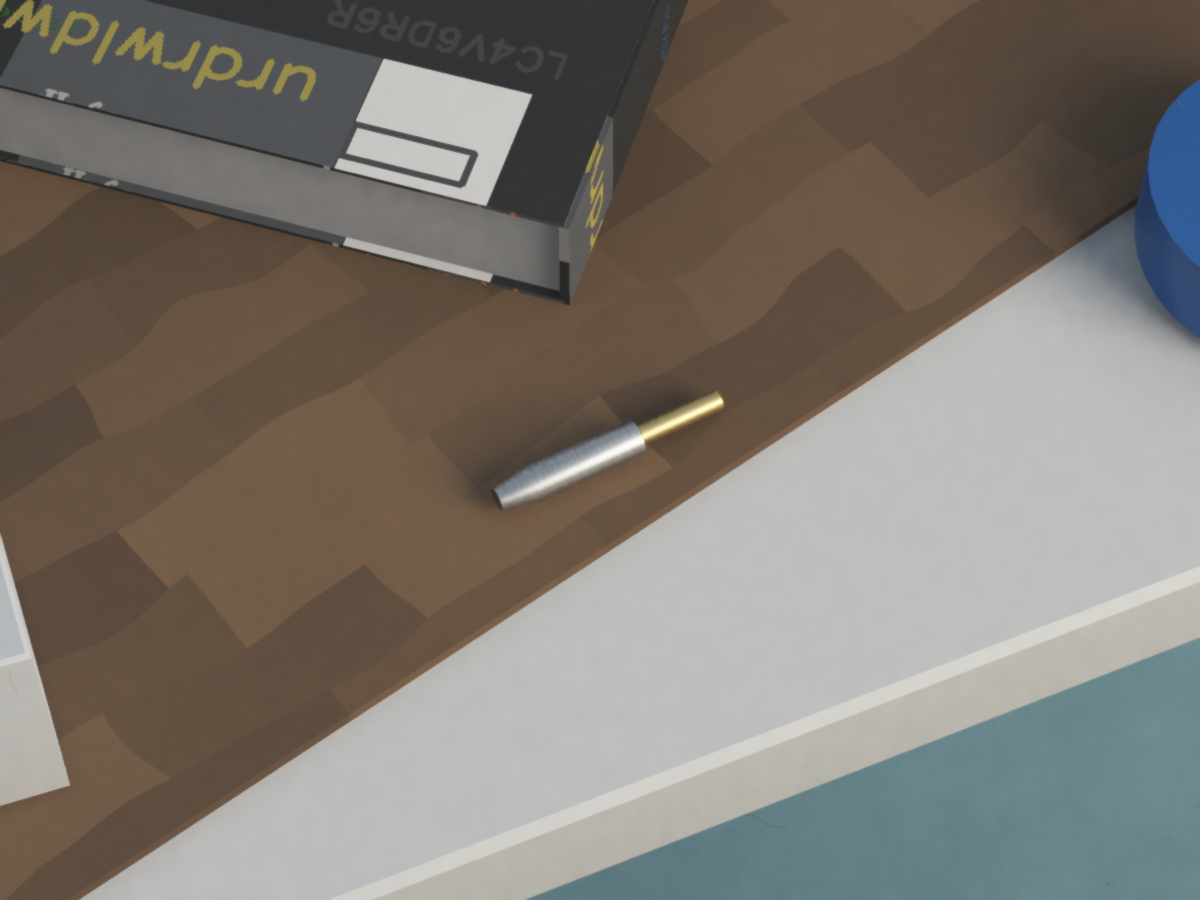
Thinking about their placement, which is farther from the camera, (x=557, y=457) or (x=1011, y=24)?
(x=1011, y=24)

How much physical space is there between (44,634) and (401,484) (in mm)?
70

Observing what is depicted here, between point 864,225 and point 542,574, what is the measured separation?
0.101 metres

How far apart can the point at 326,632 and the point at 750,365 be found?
0.097 meters

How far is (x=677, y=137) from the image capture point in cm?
63.3

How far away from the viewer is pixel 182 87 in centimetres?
60.8

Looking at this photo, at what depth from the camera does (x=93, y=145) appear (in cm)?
61.9

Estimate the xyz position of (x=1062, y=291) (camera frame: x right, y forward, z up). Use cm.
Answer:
(8.9, 61.6, 3.1)

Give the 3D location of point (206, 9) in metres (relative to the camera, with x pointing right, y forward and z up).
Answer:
(-0.076, 0.618, 0.085)

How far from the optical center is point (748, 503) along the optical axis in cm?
58.9

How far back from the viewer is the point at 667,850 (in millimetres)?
1245

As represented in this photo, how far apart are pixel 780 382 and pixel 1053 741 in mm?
699

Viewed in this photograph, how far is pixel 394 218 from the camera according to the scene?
23.94 inches

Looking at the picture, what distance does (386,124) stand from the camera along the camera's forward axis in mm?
603

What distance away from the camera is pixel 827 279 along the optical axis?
0.614 m

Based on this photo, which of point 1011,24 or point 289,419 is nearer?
point 289,419

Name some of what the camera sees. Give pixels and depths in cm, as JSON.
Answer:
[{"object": "plug", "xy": [597, 454], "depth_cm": 58.4}]

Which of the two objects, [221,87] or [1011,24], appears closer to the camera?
[221,87]
